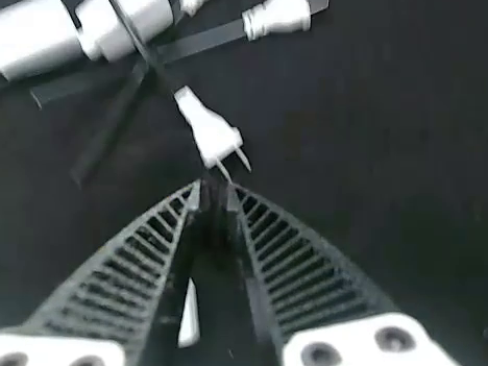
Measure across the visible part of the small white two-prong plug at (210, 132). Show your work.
Real size ≈ 2.1 cm
Opposite edges: (194, 140), (229, 124)
Size in pixels = √((229 - 194)² + (140 - 124)²) = 38 px
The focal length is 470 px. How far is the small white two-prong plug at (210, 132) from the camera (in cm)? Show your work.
Depth = focal length · real size / size in pixels = 470 · 2.1 / 38 = 26.0 cm
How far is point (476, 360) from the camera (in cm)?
21.8
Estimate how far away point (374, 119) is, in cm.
26.3
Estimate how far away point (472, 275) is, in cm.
23.1
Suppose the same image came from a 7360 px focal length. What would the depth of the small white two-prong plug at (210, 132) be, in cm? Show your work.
Depth = focal length · real size / size in pixels = 7360 · 2.1 / 38 = 406.7 cm
